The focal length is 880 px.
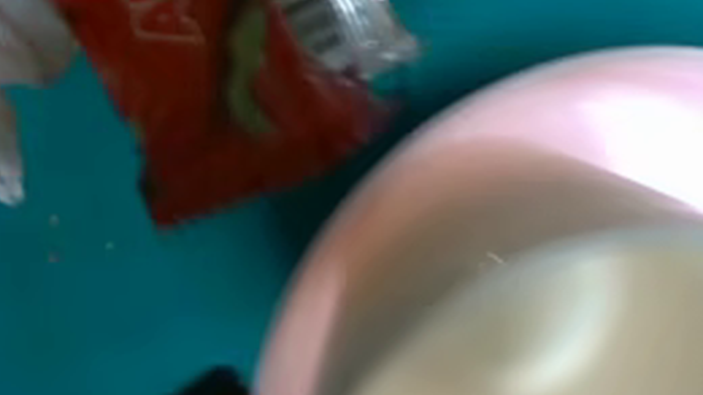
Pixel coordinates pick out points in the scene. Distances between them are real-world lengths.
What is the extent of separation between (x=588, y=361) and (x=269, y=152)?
0.064 m

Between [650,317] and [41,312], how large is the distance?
4.41 inches

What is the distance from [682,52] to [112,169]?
0.104 meters

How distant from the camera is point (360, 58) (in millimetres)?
161

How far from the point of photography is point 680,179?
139 mm

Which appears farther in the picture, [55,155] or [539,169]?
[55,155]

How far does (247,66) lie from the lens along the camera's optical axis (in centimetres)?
10.6

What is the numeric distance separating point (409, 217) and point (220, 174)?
27mm

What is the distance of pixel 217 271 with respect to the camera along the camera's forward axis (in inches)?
7.01

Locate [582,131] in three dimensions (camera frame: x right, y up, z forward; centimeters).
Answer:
(3.5, 1.0, 12.8)

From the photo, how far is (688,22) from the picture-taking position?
0.552 ft

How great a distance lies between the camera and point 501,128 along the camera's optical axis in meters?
0.125

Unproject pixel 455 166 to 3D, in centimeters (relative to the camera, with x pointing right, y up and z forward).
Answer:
(1.5, 0.4, 12.4)

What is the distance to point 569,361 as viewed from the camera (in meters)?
0.140

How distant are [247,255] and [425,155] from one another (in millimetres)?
63

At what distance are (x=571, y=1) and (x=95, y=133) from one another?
0.092 metres

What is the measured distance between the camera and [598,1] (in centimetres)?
16.6

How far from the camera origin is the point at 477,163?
124 mm

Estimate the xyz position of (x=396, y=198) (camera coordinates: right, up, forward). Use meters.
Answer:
(0.007, 0.000, 0.124)

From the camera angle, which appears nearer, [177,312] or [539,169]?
[539,169]
